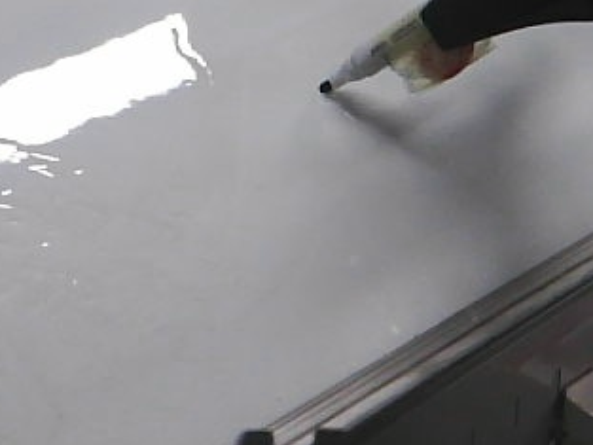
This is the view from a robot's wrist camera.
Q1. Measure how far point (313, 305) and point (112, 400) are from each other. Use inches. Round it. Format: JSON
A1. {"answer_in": 4}

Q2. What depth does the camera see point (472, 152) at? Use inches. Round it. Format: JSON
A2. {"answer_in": 19}

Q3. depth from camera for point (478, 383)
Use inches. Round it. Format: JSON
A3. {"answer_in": 21}

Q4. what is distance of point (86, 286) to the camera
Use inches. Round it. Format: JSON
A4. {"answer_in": 15}

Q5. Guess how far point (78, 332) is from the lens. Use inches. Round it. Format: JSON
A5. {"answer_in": 14}

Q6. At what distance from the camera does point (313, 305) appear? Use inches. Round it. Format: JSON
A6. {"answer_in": 16}

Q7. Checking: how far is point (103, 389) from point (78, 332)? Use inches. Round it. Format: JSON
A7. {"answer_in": 1}

